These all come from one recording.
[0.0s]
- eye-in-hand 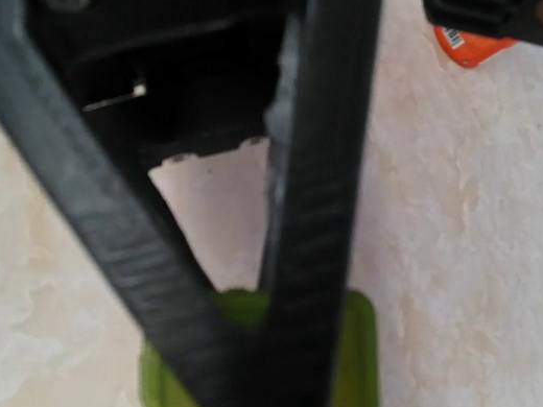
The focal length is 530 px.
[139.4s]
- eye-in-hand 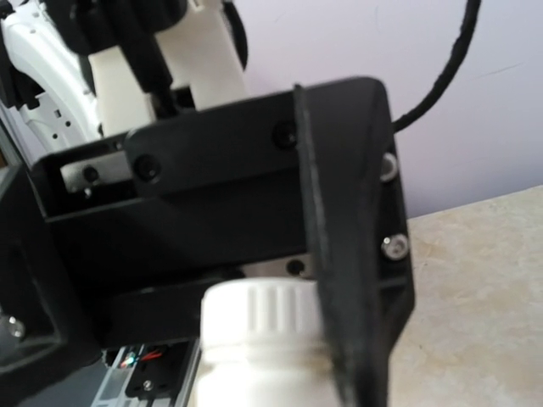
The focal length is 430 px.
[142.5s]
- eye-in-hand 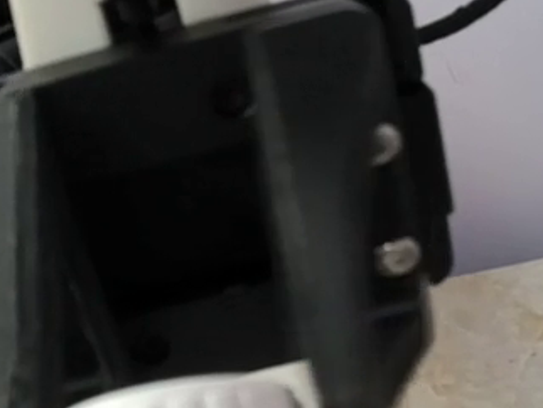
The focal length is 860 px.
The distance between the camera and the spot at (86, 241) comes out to six inches.
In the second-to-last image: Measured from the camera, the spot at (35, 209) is five inches away.
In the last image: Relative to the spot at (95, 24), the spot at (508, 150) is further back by twenty-one inches.
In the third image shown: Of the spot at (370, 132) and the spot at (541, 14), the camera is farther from the spot at (541, 14).
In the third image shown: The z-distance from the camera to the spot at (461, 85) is twenty-six inches.
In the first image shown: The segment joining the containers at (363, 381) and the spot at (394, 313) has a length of eight inches.
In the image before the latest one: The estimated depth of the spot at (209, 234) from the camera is five inches.
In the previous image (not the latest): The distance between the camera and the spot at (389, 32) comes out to twenty-two inches.
